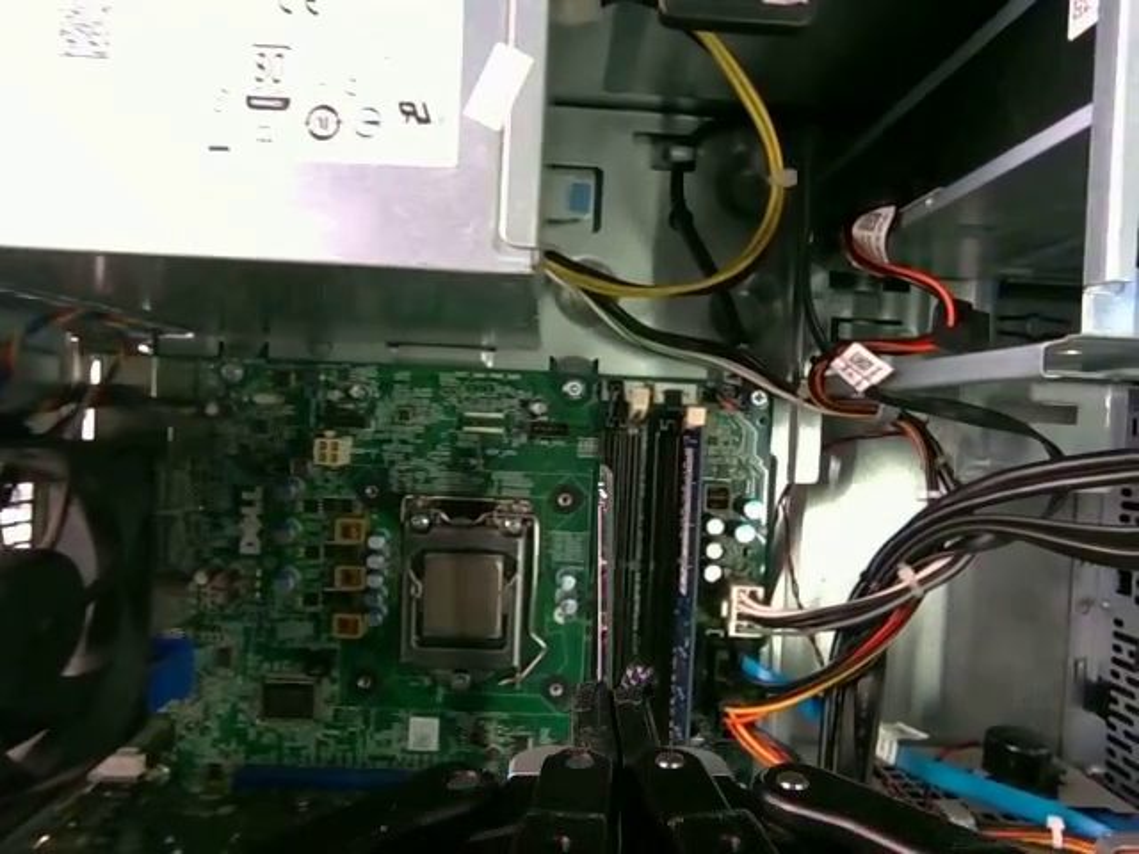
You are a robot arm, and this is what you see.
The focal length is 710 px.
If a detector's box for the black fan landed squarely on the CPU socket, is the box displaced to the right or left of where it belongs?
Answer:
Right.
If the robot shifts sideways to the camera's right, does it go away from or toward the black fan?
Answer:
Away from.
